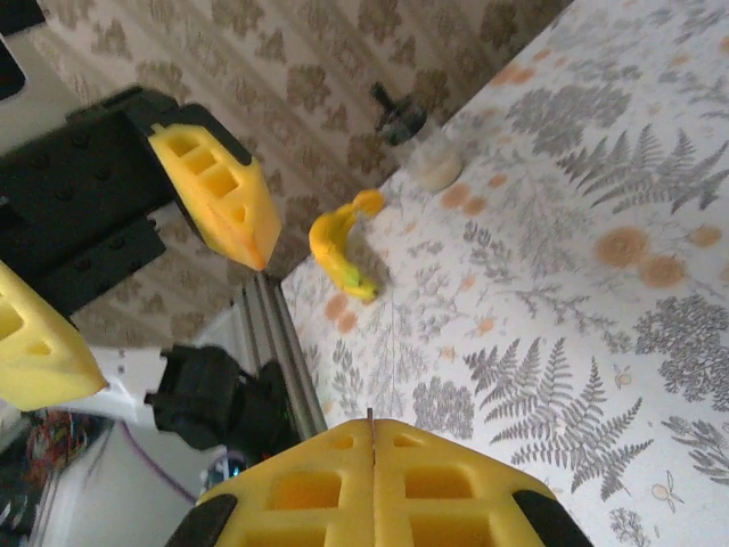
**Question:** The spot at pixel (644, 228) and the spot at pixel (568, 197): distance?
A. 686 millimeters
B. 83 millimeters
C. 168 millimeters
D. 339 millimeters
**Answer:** B

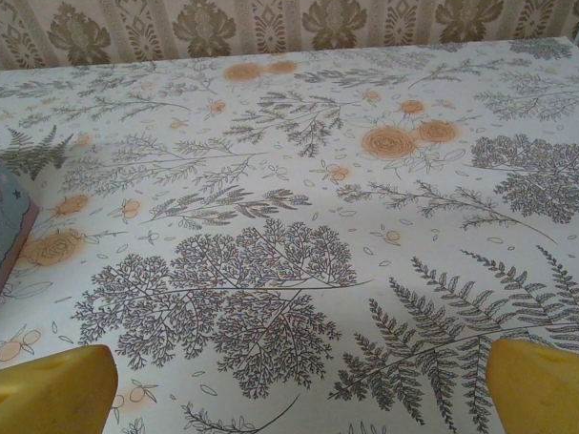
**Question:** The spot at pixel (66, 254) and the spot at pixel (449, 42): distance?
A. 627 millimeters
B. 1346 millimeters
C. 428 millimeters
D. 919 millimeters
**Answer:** C

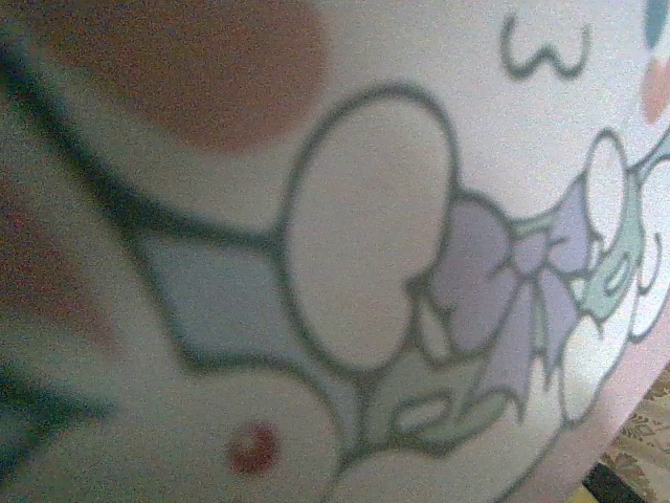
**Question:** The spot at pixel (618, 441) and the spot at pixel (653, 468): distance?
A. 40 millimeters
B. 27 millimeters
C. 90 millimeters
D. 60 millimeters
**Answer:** A

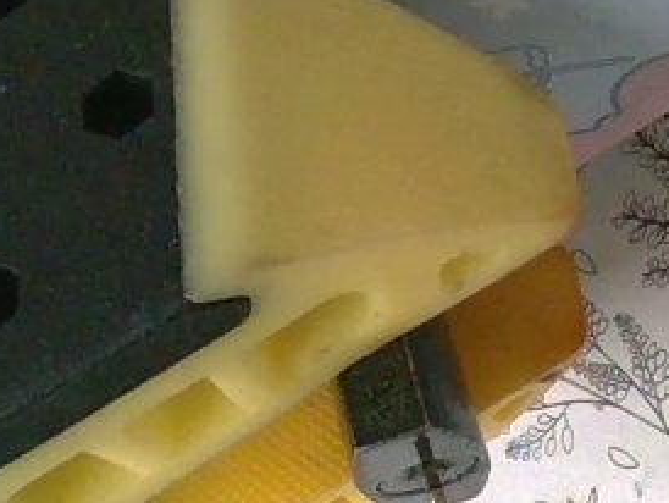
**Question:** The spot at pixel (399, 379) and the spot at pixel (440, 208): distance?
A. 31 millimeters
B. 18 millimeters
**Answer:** B

